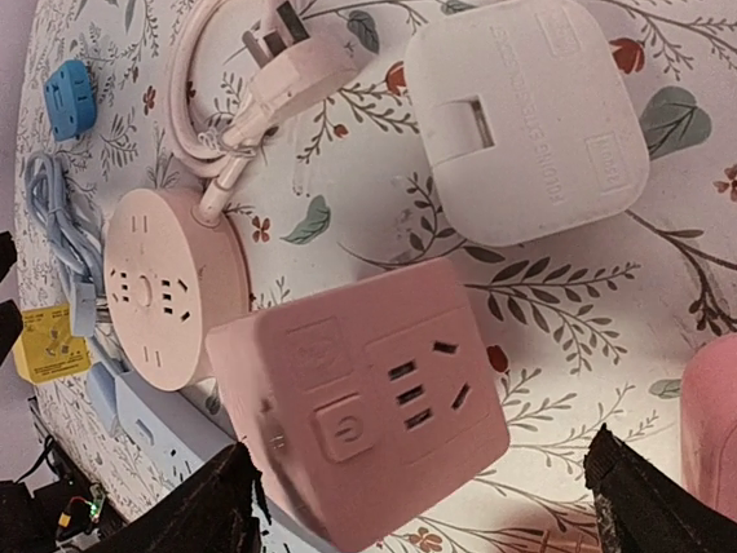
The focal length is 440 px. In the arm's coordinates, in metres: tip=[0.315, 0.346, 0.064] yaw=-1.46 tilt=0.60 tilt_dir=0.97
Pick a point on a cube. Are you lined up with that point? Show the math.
Cube: pixel (376, 421)
Going straight down, the gripper lands at: (446, 443)
Error right in the picture ~ -0.011 m
Error up in the picture ~ 0.011 m
Picture right, in the arm's axes = (cos(yaw), sin(yaw)) = (cos(-1.46), sin(-1.46)) = (0.111, -0.994)
Picture up, in the arm's axes = (-sin(yaw), cos(yaw)) = (0.994, 0.111)
Move = error right * picture right + error up * picture up = -0.011 * (0.111, -0.994) + 0.011 * (0.994, 0.111) = (0.010, 0.012) m
New position = tip + move = (0.315, 0.346) + (0.010, 0.012) = (0.325, 0.358) m
Distance to move = sqrt(0.010**2 + 0.012**2) = 0.016 m
Lined up (within 0.02 m)? 0.016 < 0.02, so yes
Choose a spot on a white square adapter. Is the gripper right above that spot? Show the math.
White square adapter: pixel (524, 118)
Going straight down, the gripper lands at: (446, 443)
Error right in the picture ~ 0.016 m
Error up in the picture ~ 0.083 m
Picture right, in the arm's axes = (cos(yaw), sin(yaw)) = (cos(-1.46), sin(-1.46)) = (0.111, -0.994)
Picture up, in the arm's axes = (-sin(yaw), cos(yaw)) = (0.994, 0.111)
Move = error right * picture right + error up * picture up = 0.016 * (0.111, -0.994) + 0.083 * (0.994, 0.111) = (0.084, -0.007) m
New position = tip + move = (0.315, 0.346) + (0.084, -0.007) = (0.399, 0.339) m
Distance to move = sqrt(0.084**2 + (-0.007)**2) = 0.084 m
Lined up (within 0.02 m)? 0.084 >= 0.02, so no
